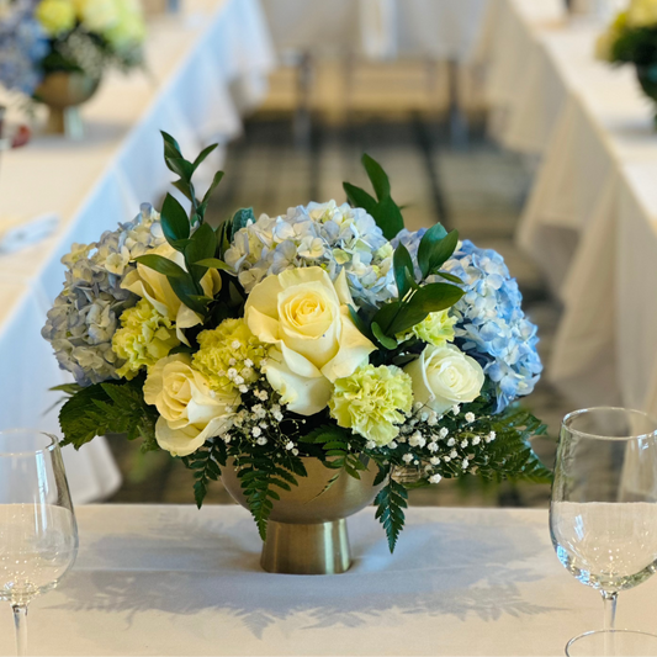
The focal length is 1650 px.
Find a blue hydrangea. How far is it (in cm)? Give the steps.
Pixel: (491, 319)
Edges: (424, 231), (528, 393)
Apparent span = √((528 − 424)² + (393 − 231)²) = 193 px
Real span ≈ 16.3 cm
Distance = focal length × real span ÷ apparent span = 1650 × 16.3 ÷ 193 = 139.4 cm
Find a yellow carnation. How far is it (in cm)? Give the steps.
Pixel: (143, 338)
Edges: (125, 376), (157, 311)
Apparent span = √((157 − 125)² + (376 − 311)²) = 72 px
Real span ≈ 6.1 cm
Distance = focal length × real span ÷ apparent span = 1650 × 6.1 ÷ 72 = 139.8 cm
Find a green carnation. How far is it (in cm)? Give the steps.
Pixel: (372, 402)
Edges: (332, 416), (412, 387)
Apparent span = √((412 − 332)² + (416 − 387)²) = 85 px
Real span ≈ 6.9 cm
Distance = focal length × real span ÷ apparent span = 1650 × 6.9 ÷ 85 = 133.9 cm
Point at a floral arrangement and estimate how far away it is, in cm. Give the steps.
Pixel: (298, 344)
Edges: (51, 311), (535, 381)
Apparent span = √((535 − 51)² + (381 − 311)²) = 489 px
Real span ≈ 40.8 cm
Distance = focal length × real span ÷ apparent span = 1650 × 40.8 ÷ 489 = 137.7 cm
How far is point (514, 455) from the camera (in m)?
1.402
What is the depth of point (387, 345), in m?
1.335
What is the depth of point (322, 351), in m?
1.330
